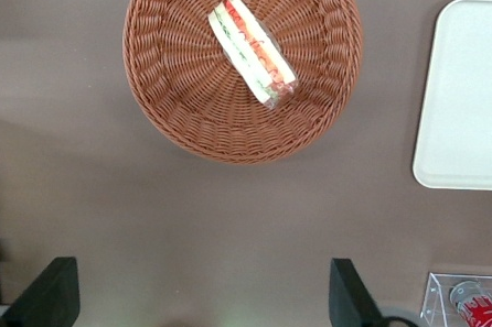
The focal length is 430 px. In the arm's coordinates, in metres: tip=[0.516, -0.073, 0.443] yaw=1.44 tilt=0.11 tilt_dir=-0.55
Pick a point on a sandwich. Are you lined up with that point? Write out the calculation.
Sandwich: at (252, 52)
Going straight down, the gripper lands at: (242, 82)
Error right in the image ≈ 0.015 m
Error up in the image ≈ 0.048 m
Image right, in the arm's axes = (cos(yaw), sin(yaw)) = (cos(1.44), sin(1.44)) = (0.130, 0.991)
Image up, in the arm's axes = (-sin(yaw), cos(yaw)) = (-0.991, 0.130)
Move = error right × image right + error up × image up = 0.015 × (0.130, 0.991) + 0.048 × (-0.991, 0.130) = (-0.046, 0.021) m
Target = tip + move = (0.516, -0.073) + (-0.046, 0.021) = (0.470, -0.052) m
Length of the move = √((-0.046)² + 0.021²) = 0.051 m
Lined up (within 0.02 m)? 0.051 ≥ 0.02, so no
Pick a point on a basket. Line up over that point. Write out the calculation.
Basket: at (170, 78)
Going straight down, the gripper lands at: (242, 82)
Error right in the image ≈ -0.097 m
Error up in the image ≈ 0.005 m
Image right, in the arm's axes = (cos(yaw), sin(yaw)) = (cos(1.44), sin(1.44)) = (0.130, 0.991)
Image up, in the arm's axes = (-sin(yaw), cos(yaw)) = (-0.991, 0.130)
Move = error right × image right + error up × image up = -0.097 × (0.130, 0.991) + 0.005 × (-0.991, 0.130) = (-0.018, -0.095) m
Target = tip + move = (0.516, -0.073) + (-0.018, -0.095) = (0.498, -0.168) m
Length of the move = √((-0.018)² + (-0.095)²) = 0.097 m
Lined up to begin with (within 0.02 m)? 0.097 ≥ 0.02, so no
